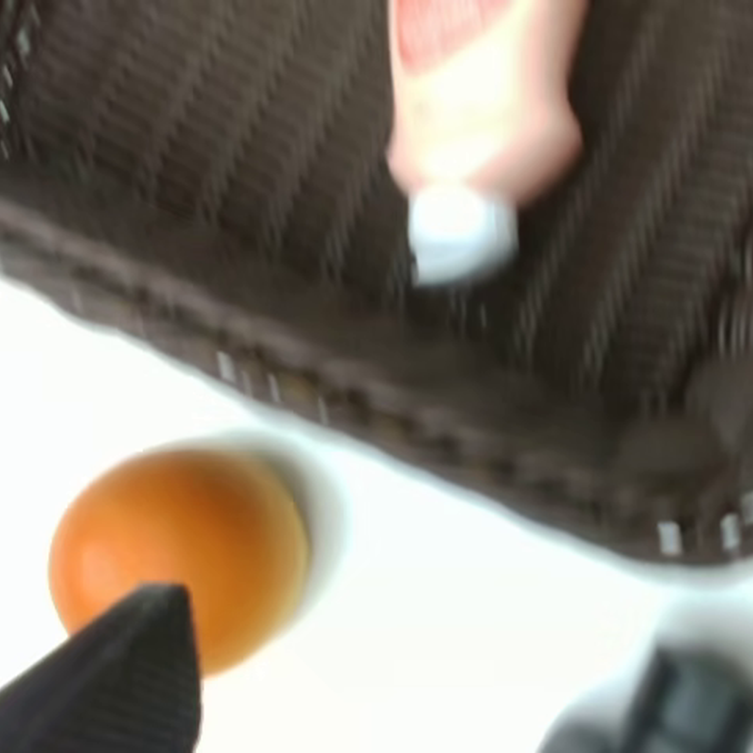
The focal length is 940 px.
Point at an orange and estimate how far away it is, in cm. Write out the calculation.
Pixel: (206, 521)
Edges: (64, 514), (301, 589)
Apparent size = sqrt((301 - 64)^2 + (589 - 514)^2) = 249 px
True size ≈ 6.4 cm
Depth = focal length * true size / apparent size = 940 * 6.4 / 249 = 24.2 cm
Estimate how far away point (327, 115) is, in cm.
29.3
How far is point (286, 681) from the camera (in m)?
0.279
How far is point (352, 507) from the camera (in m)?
0.281
